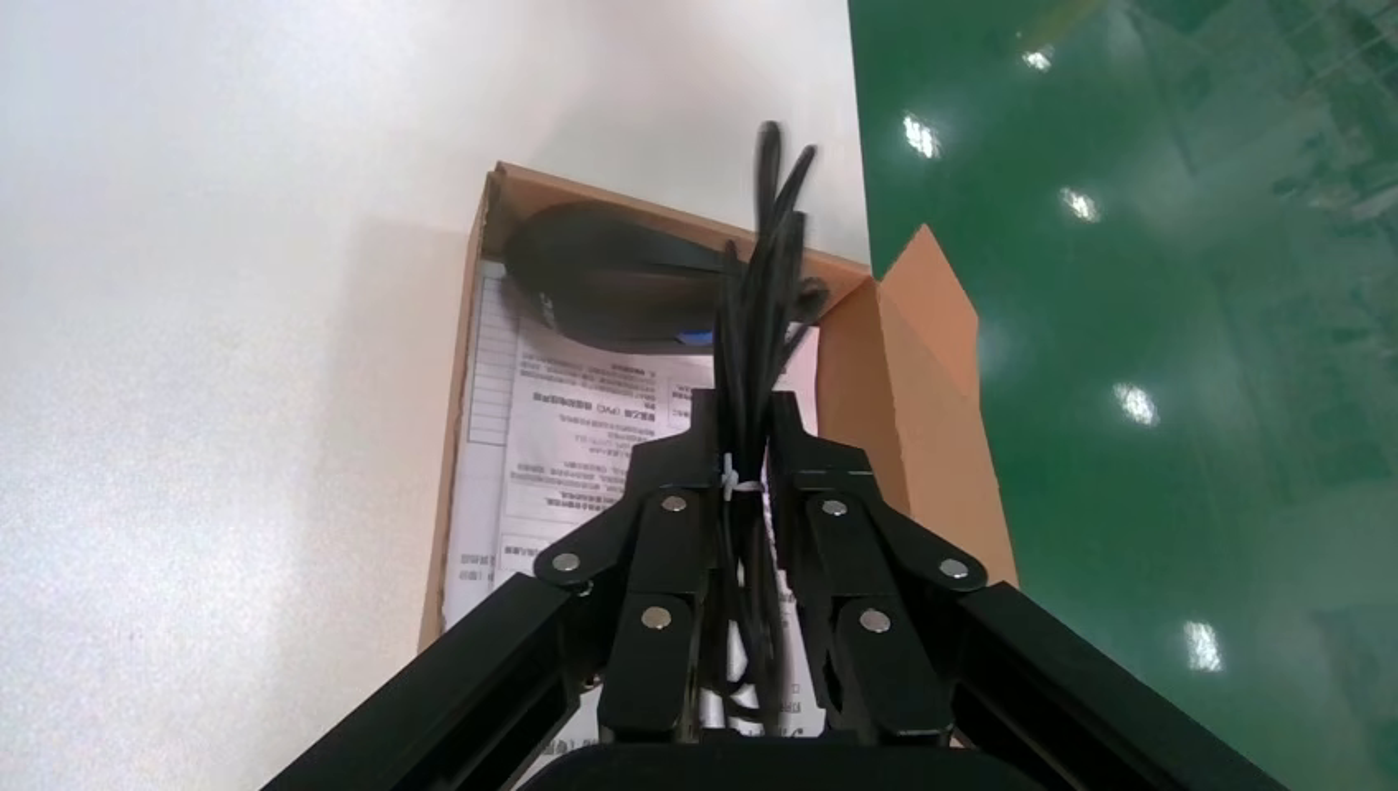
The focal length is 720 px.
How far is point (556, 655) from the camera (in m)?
0.092
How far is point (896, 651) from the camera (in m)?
0.082
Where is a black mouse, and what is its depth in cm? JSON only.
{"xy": [627, 297], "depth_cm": 25.9}
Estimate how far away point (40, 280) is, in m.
0.237
